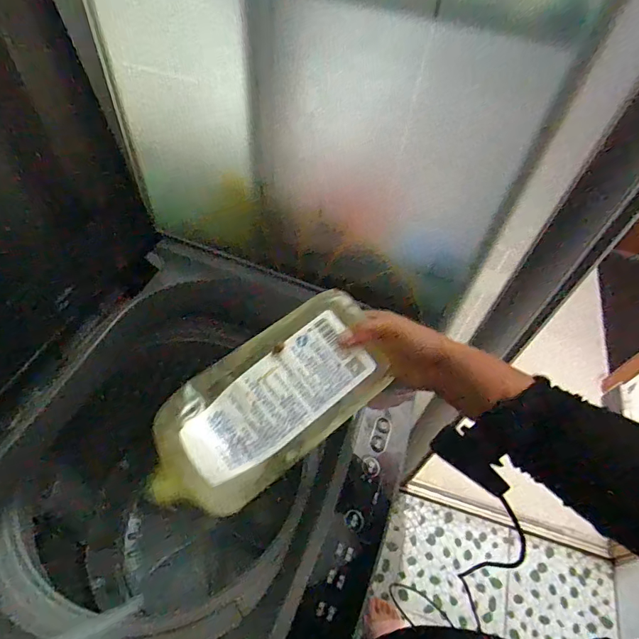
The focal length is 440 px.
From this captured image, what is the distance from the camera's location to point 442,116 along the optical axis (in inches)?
20.55

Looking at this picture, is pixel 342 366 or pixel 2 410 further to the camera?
pixel 2 410

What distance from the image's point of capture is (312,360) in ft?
1.281

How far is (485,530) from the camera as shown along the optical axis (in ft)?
4.114

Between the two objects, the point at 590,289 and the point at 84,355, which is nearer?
the point at 84,355

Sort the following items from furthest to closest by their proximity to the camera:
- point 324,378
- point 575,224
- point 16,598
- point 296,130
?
point 296,130 > point 575,224 > point 16,598 > point 324,378

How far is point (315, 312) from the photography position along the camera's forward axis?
409 mm

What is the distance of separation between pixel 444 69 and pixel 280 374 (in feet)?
1.252

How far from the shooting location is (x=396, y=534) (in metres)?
1.228

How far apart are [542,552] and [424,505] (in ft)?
1.110

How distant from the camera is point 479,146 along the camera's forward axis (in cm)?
52.3

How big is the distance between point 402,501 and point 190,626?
0.915 meters

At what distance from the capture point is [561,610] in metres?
1.157

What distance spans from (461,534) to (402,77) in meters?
1.194

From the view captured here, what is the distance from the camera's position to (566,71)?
426 mm

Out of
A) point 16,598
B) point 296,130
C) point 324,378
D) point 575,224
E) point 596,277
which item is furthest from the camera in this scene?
point 596,277

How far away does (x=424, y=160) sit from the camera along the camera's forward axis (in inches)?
22.39

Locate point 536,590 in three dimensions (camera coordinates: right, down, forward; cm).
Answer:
(58.1, 72.6, 117.6)

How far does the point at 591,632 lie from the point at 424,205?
1.229m

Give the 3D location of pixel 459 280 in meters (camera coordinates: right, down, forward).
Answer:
(0.211, -0.058, 0.661)

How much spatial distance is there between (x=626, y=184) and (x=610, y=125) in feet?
0.223

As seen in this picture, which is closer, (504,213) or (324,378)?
(324,378)

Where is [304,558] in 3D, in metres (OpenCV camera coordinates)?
(-0.015, 0.237, 0.436)
